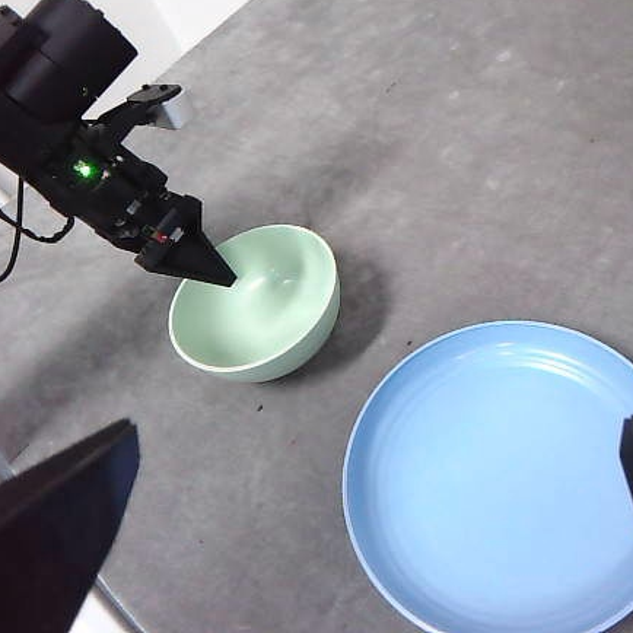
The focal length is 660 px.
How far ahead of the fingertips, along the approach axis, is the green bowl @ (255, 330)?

About 38.2 centimeters.

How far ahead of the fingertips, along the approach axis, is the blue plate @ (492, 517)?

About 20.8 centimeters.

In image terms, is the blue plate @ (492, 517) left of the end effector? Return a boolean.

false

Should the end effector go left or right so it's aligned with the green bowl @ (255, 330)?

Left, no doubt.

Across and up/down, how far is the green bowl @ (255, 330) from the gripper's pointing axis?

Move 10.1 centimeters left and 16.0 centimeters down.

